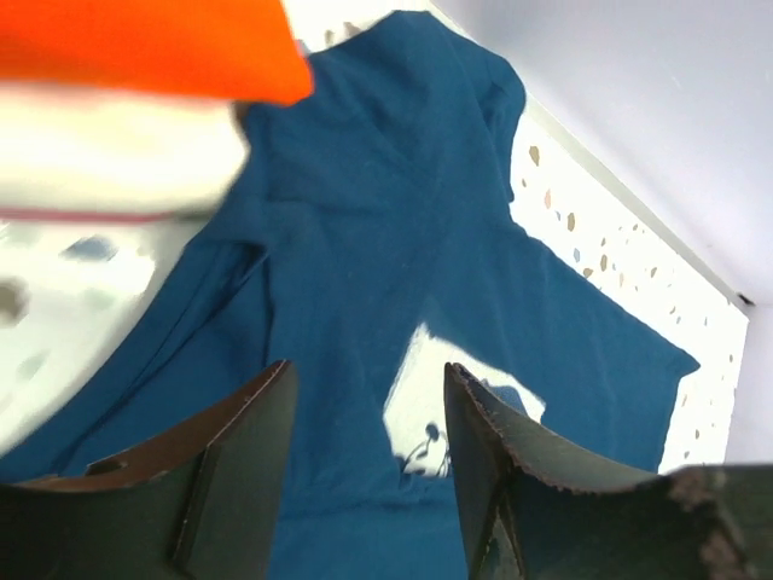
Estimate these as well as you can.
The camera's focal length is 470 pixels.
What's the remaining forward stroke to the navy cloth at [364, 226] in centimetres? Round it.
15 cm
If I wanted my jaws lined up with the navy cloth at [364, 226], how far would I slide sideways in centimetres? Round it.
left 1 cm
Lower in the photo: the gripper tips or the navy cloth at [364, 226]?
the gripper tips
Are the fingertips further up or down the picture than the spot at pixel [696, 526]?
up
